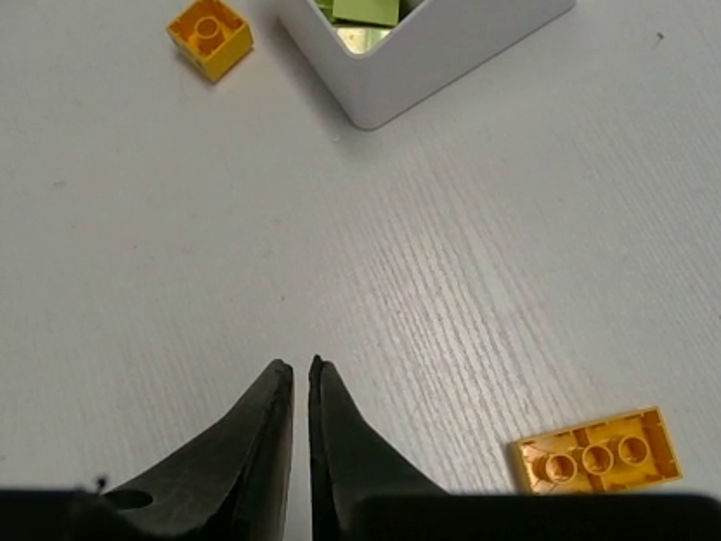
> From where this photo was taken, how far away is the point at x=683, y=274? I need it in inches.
13.2 in
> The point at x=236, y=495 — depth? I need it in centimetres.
7.6 cm
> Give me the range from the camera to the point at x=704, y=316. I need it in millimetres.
330 mm
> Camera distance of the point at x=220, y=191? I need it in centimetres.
35.7 cm
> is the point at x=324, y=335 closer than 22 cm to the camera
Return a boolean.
false
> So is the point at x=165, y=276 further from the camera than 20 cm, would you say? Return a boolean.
true
